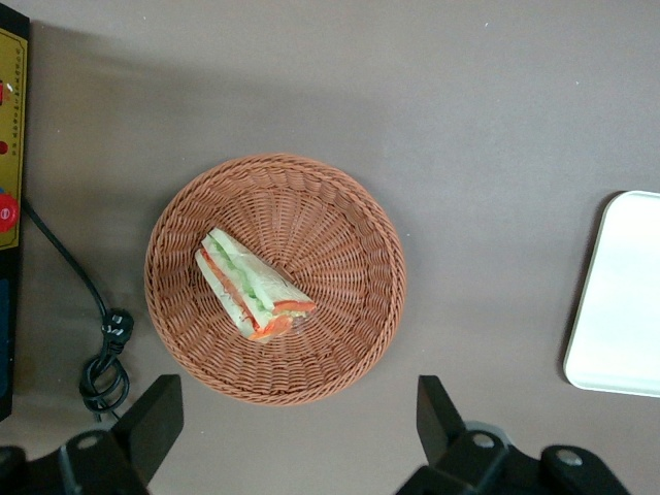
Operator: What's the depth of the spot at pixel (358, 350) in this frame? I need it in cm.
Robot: Maybe 48.0 cm.
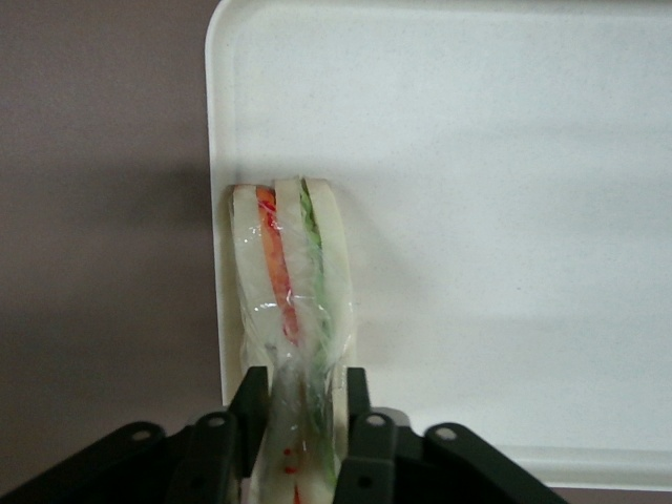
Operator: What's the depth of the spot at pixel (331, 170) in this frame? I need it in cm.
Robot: Maybe 20.6 cm.
